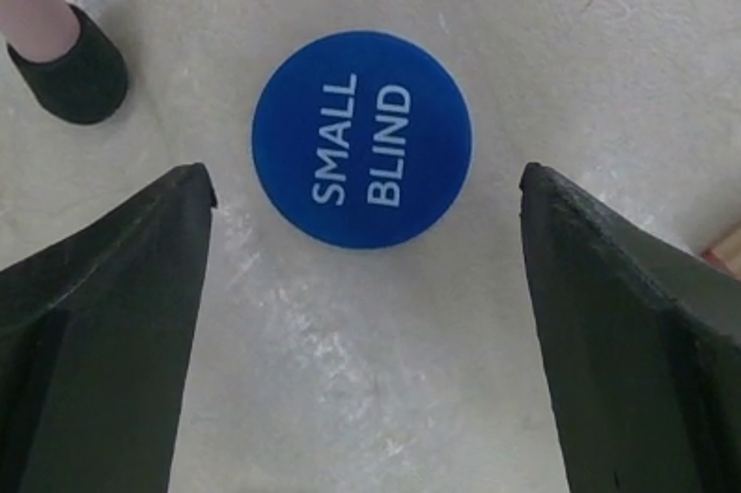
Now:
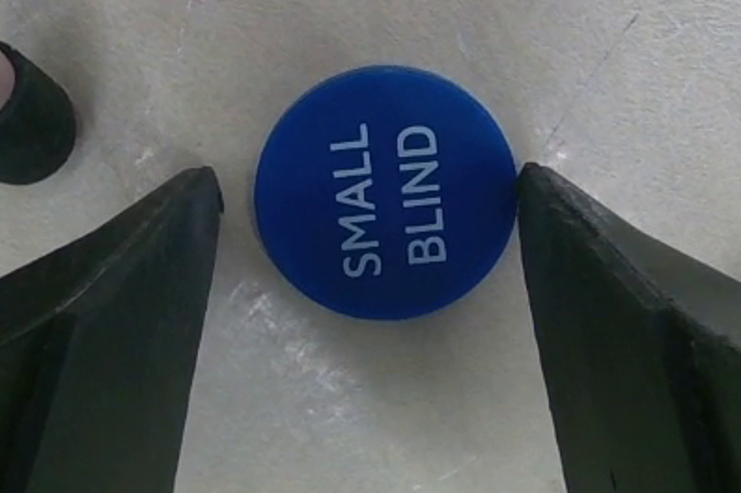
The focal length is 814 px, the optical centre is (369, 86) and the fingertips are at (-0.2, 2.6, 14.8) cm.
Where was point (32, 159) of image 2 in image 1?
[92, 98]
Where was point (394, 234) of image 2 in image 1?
[360, 173]
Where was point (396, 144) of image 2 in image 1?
[377, 98]
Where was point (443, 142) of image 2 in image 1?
[415, 104]
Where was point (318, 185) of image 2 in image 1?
[306, 118]
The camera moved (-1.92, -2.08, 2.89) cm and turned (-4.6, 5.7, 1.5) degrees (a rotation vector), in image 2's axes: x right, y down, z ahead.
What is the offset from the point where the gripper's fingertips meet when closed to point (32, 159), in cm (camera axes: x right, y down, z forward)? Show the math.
Match in image 1: (92, 98)
Lens distortion: small
With the camera's turn undone = (92, 98) rotated by (4.6, -5.7, -1.5) degrees = (-3, 40)
Disparity in y = 40 - 159 = -119 px
Pixels from centre = 40 - 86 = -46 px
Depth = (focal length * move down - pixels from centre * move ahead) / disparity = (814 * (-2.08) - (-46) * 2.89) / (-119) = (-1693.12 - (-132.94)) / (-119) = -1560.18 / (-119) = 13.1 cm
Right of the camera = (x - centre x) * depth / focal length = (32 - 369) * 13.1 / 814 = -5.4 cm
Down from the camera = (y - centre y) * depth / focal length = (159 - 86) * 13.1 / 814 = 1.2 cm
From the fingertips = (right, down, depth) - fingertips = (-5.4, 1.2, 13.1) - (-0.2, 2.6, 14.8) = (-5.2, -1.4, -1.7) cm
Would the fingertips close on that exact spot? no
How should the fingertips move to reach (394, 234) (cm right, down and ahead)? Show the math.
Match in image 1: (360, 173)
Lens distortion: small
With the camera's turn undone = (360, 173) rotated by (4.6, -5.7, -1.5) degrees = (280, 109)
Disparity in y = 109 - 234 = -125 px
Pixels from centre = 109 - 86 = 23 px
Depth = (focal length * move down - pixels from centre * move ahead) / disparity = (814 * (-2.08) - 23 * 2.89) / (-125) = (-1693.12 - 66.47) / (-125) = -1759.59 / (-125) = 14.1 cm
Right of the camera = (x - centre x) * depth / focal length = (394 - 369) * 14.1 / 814 = 0.4 cm
Down from the camera = (y - centre y) * depth / focal length = (234 - 86) * 14.1 / 814 = 2.6 cm
From the fingertips = (right, down, depth) - fingertips = (0.4, 2.6, 14.1) - (-0.2, 2.6, 14.8) = (0.6, 0.0, -0.7) cm
Would the fingertips close on that exact spot? yes
